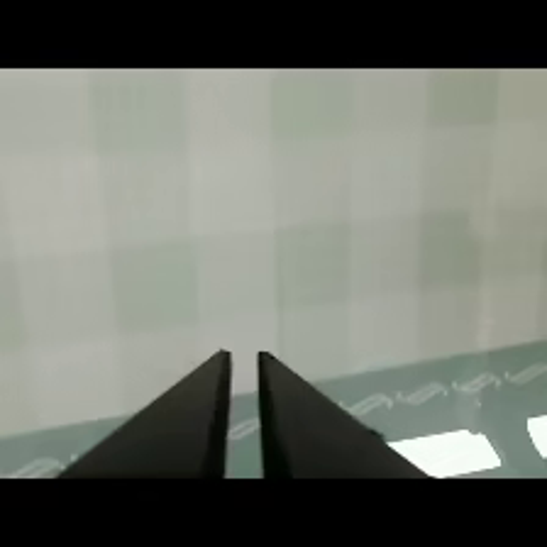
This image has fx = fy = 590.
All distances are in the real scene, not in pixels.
The segment joining the spot at (409, 296) and the spot at (448, 404) has a length of 7.2 cm.
Subtracting the depth of the spot at (155, 157) from that of the spot at (448, 404) gives 7.6 cm.
The camera is separated from the spot at (531, 201) by 31.4 cm.
The z-distance from the camera to the spot at (399, 238) is 29.9 cm.
Looking through the camera, the spot at (18, 384) is about 26.8 cm away.
